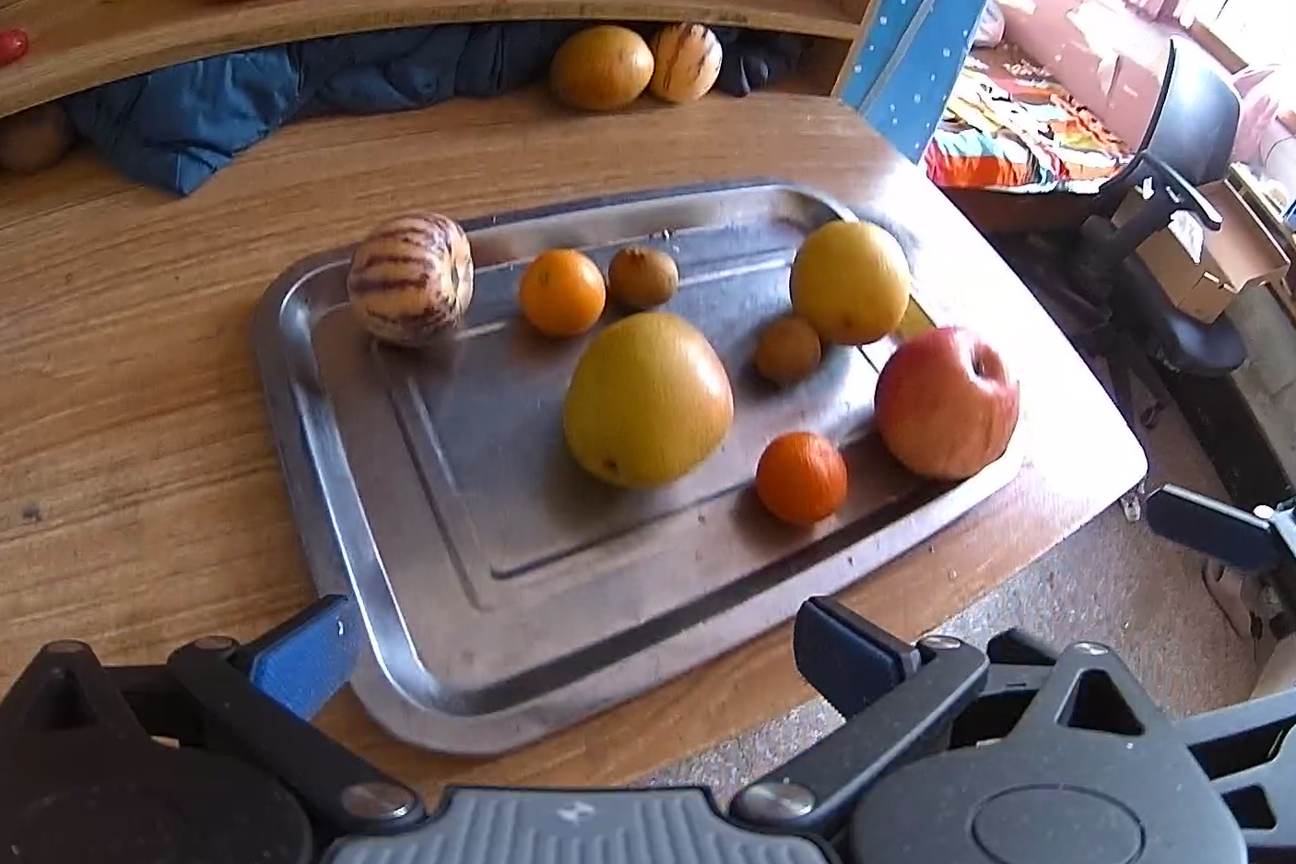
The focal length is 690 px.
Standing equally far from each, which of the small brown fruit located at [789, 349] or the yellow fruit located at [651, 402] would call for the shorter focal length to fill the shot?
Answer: the yellow fruit
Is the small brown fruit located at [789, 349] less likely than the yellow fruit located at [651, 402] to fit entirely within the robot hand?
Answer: no
